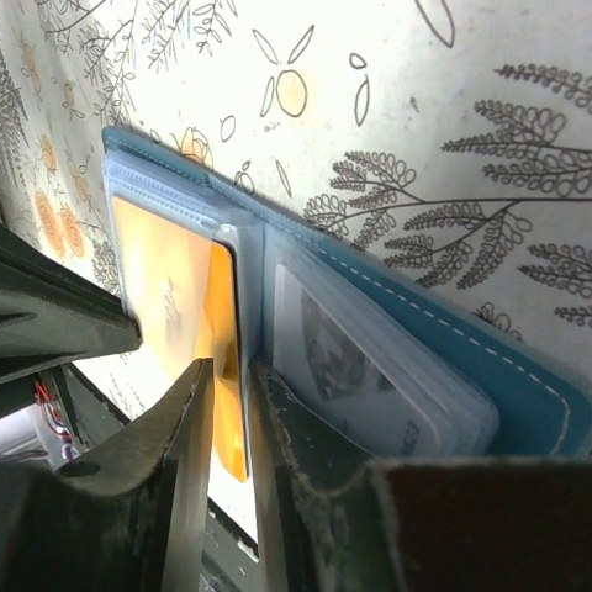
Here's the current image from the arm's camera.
> Does the gripper move toward the glossy orange credit card at (180,296) when it travels right?
No.
> left or right: gripper position relative to the card holder at (445,323) in the image?
left
> Does the card holder at (445,323) lie farther from the camera than the glossy orange credit card at (180,296), or closer to it?
closer
